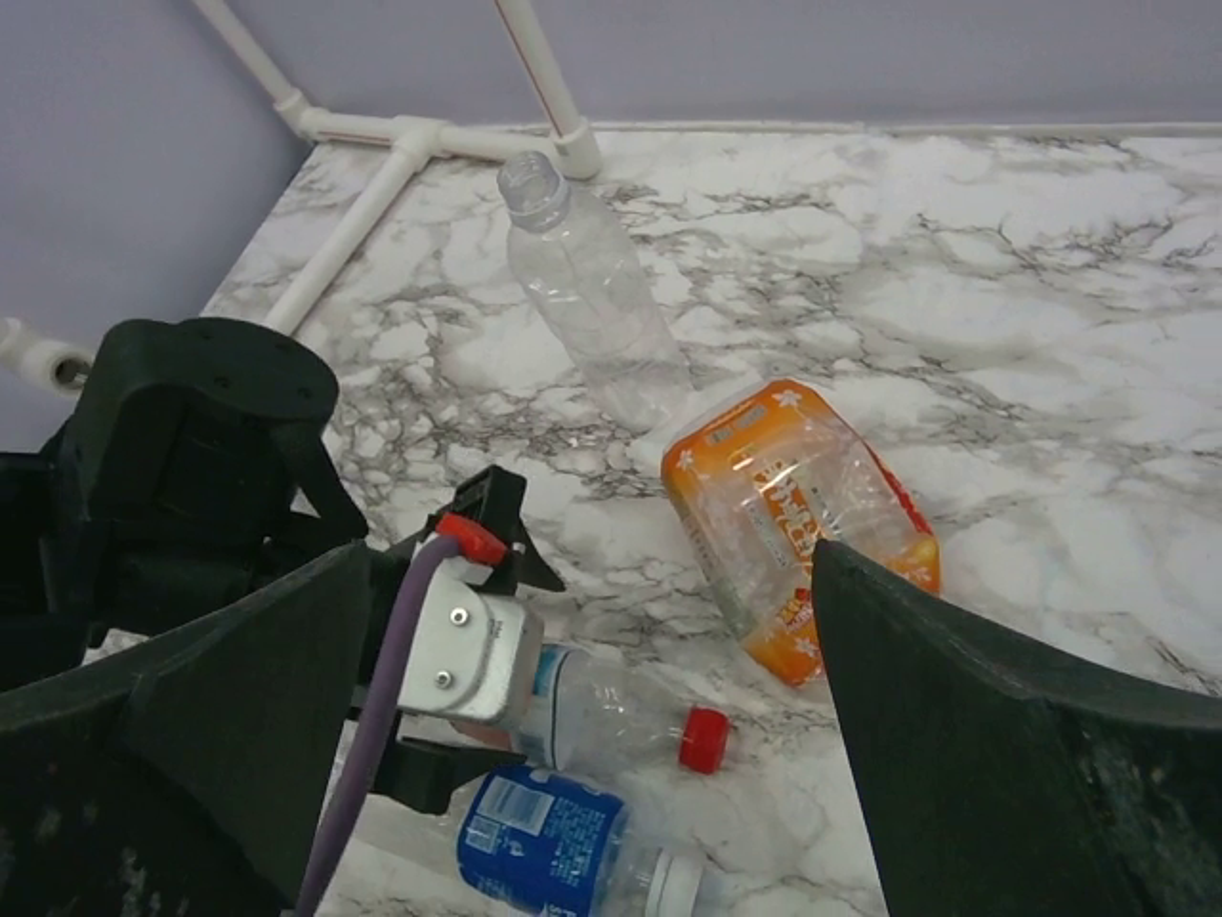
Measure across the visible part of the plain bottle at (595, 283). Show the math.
Actual span: about 5.7 cm
Edges: (545, 316), (636, 257)
Apparent span = sqrt((636 - 545)^2 + (316 - 257)^2) = 108 px
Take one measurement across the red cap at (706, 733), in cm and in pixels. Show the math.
Actual span: about 3.2 cm
Edges: (696, 771), (713, 709)
Apparent span = sqrt((713 - 696)^2 + (771 - 709)^2) = 64 px
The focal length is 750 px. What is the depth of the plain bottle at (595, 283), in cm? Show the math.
Depth = focal length * actual span / apparent span = 750 * 5.7 / 108 = 39.6 cm
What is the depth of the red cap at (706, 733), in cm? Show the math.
Depth = focal length * actual span / apparent span = 750 * 3.2 / 64 = 37.5 cm
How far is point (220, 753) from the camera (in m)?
0.095
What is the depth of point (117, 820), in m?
0.076
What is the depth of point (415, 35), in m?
0.668
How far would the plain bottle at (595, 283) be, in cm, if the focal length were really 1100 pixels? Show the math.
Depth = focal length * actual span / apparent span = 1100 * 5.7 / 108 = 58.1 cm
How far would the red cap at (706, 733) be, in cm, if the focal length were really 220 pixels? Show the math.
Depth = focal length * actual span / apparent span = 220 * 3.2 / 64 = 11.0 cm
